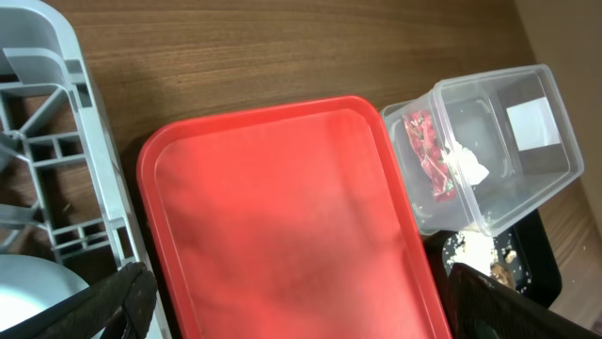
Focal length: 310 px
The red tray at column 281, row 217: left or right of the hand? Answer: Left
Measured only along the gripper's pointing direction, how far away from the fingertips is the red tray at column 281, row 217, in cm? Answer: 20.0 cm
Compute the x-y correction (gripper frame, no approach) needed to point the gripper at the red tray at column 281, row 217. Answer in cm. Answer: Left 2.1 cm and down 11.6 cm
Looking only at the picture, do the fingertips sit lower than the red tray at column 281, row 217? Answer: Yes
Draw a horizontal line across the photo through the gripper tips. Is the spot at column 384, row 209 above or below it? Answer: Above
